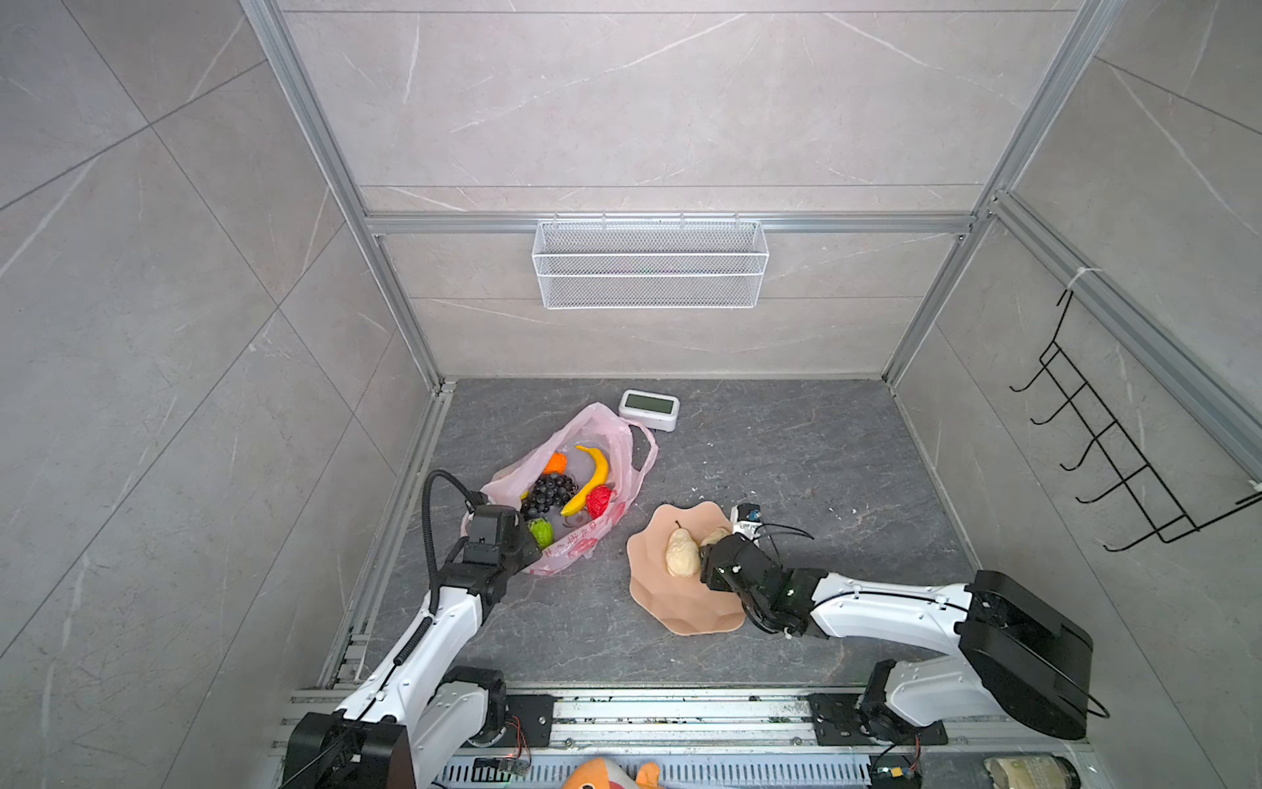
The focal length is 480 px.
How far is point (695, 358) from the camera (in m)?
1.22
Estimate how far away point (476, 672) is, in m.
0.67
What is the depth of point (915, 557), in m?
0.93
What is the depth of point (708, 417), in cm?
115.7
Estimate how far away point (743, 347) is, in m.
1.20
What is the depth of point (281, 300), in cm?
74.8
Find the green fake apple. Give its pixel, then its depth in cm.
(543, 530), 89.5 cm
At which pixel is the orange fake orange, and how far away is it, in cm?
(557, 464), 100.6 cm
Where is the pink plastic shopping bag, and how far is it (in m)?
(627, 451), 0.949 m
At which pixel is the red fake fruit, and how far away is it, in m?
(596, 498), 0.933 m
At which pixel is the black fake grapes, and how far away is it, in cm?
(549, 492), 96.0 cm
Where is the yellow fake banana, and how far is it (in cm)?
(596, 481), 100.0 cm
